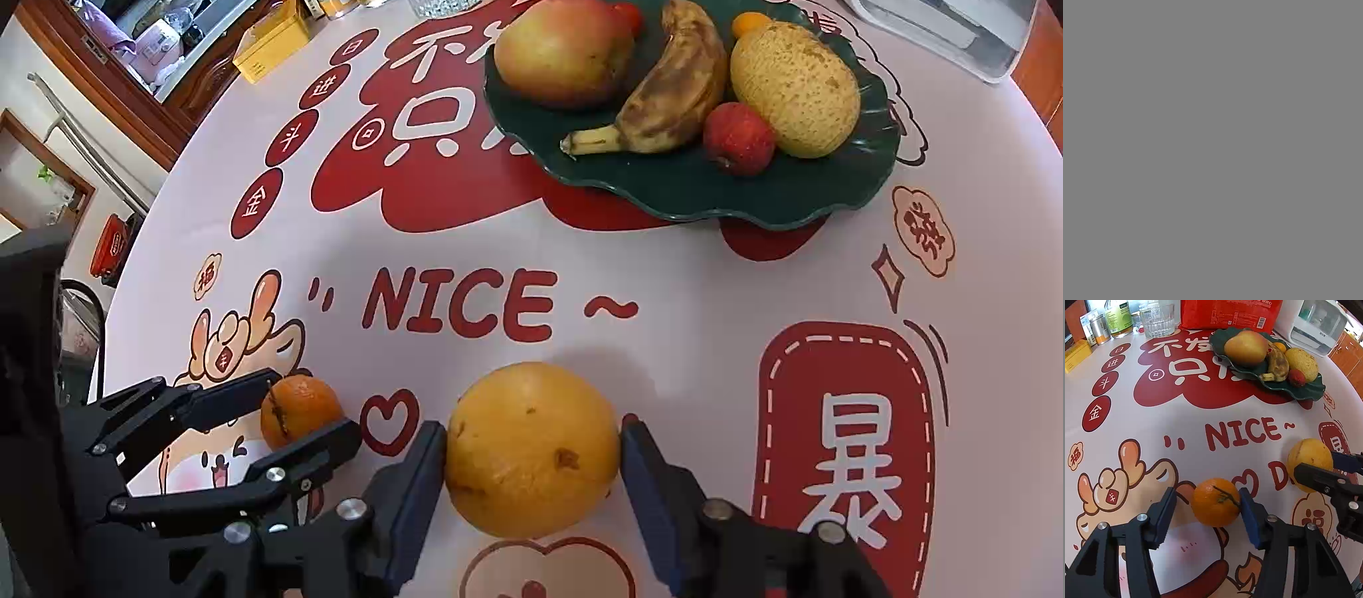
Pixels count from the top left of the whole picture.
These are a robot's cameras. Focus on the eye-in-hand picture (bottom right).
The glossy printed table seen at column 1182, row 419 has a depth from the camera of 153 millimetres.
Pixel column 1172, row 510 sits 95 millimetres from the camera.
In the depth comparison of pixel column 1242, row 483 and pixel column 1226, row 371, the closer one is pixel column 1242, row 483.
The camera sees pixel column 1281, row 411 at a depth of 178 millimetres.
